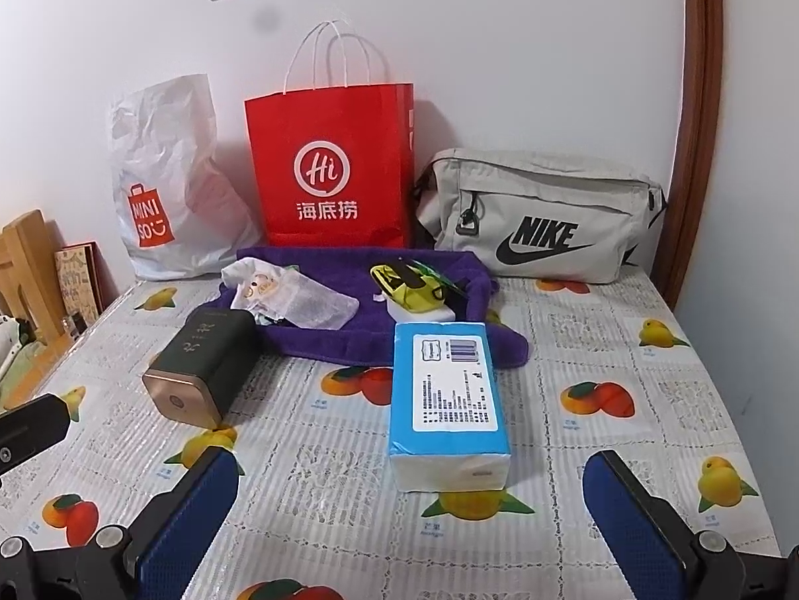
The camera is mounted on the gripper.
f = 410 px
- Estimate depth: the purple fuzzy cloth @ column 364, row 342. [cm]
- I'd say 42.4 centimeters.
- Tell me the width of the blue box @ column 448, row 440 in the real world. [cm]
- Just about 8.7 centimeters.
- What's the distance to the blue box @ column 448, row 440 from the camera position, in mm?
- About 286 millimeters from the camera.
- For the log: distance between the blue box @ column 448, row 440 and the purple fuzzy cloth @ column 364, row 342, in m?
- It comes to 0.171 meters.
